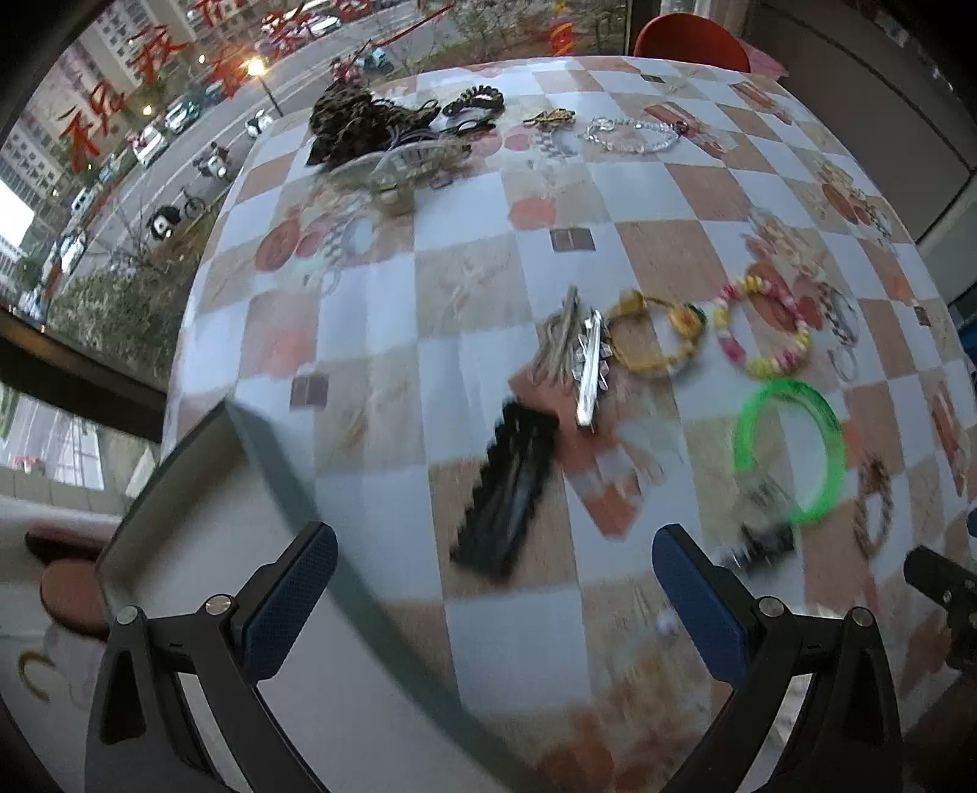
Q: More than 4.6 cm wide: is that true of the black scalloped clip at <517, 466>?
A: No.
